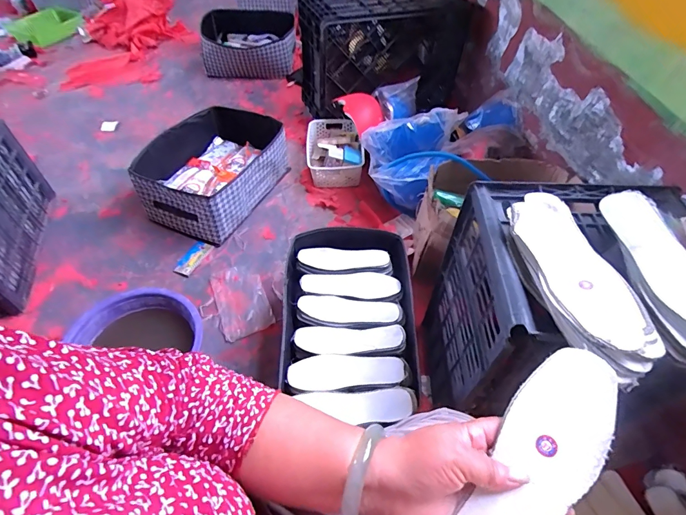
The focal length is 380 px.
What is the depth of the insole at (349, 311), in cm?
83.7
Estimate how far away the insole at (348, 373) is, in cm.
72.4
